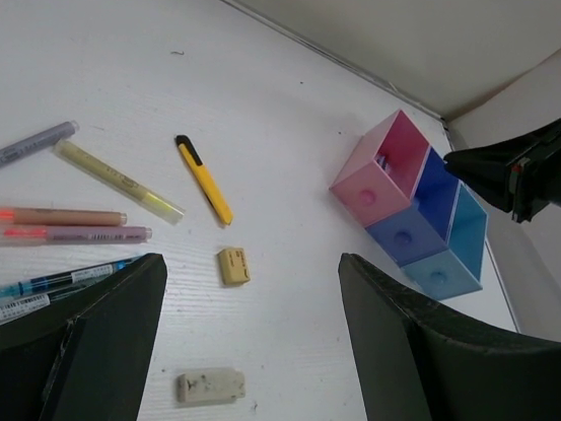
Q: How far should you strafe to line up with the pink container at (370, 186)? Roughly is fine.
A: 5 inches to the right.
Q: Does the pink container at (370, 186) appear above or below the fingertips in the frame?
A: Above.
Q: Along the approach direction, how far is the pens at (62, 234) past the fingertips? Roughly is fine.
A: 4 inches.
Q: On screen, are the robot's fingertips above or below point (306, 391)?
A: Above.
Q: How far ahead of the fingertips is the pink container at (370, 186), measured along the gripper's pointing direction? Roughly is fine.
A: 10 inches.
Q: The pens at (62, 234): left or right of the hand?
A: Left.
